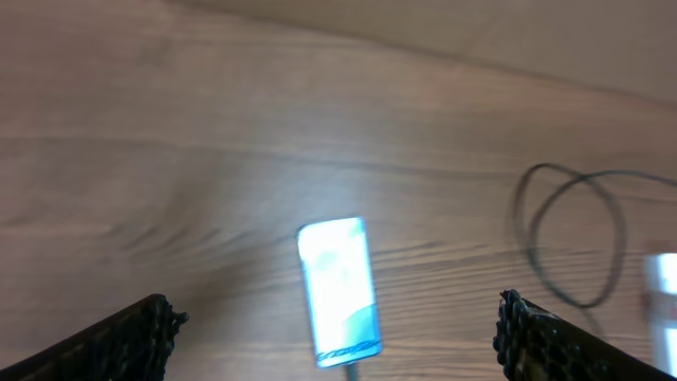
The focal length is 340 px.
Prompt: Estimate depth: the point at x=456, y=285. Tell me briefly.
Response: Somewhere near 437 millimeters.

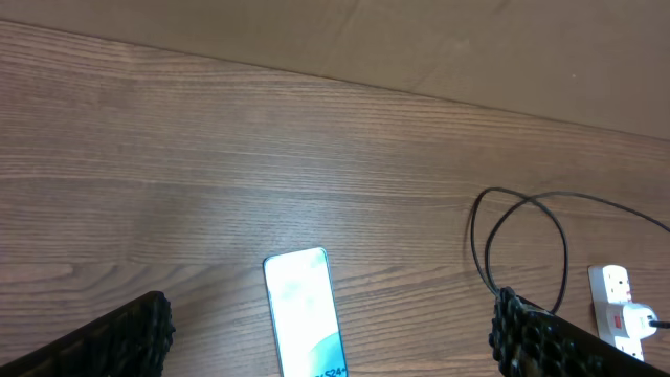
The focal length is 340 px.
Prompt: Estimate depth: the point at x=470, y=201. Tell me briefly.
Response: Somewhere near 513 millimeters.

